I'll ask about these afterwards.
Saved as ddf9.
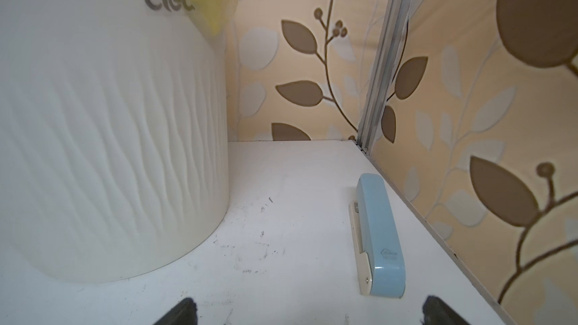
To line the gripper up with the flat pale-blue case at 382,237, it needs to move 8.1 centimeters right.
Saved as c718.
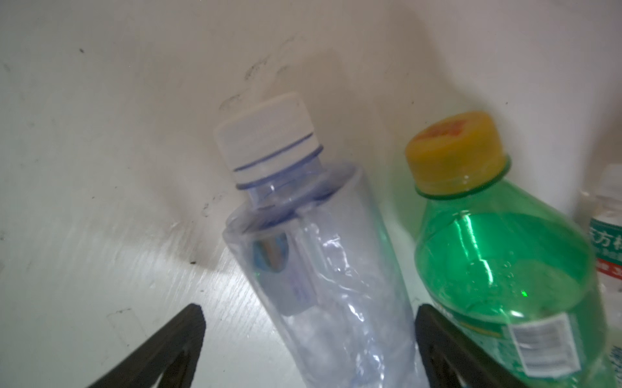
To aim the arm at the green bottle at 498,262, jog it 7.0 centimeters right and 3.0 centimeters up.
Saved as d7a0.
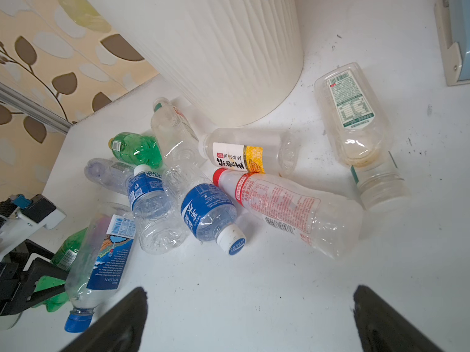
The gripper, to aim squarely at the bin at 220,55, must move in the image up.
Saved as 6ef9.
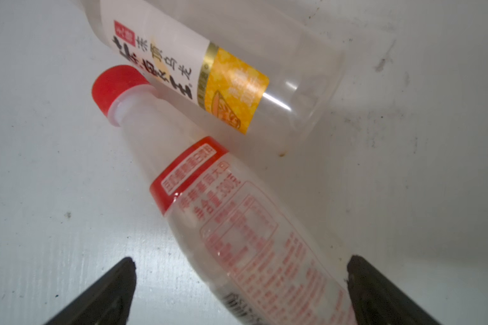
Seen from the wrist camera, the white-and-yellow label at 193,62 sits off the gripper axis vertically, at 7.7 centimeters up.
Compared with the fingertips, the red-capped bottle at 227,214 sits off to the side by 0.5 centimeters left.
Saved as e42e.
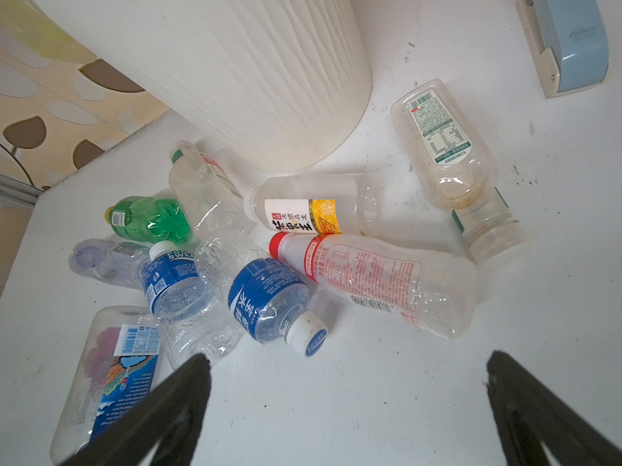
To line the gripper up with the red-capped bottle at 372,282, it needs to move 1.9 centimeters right.
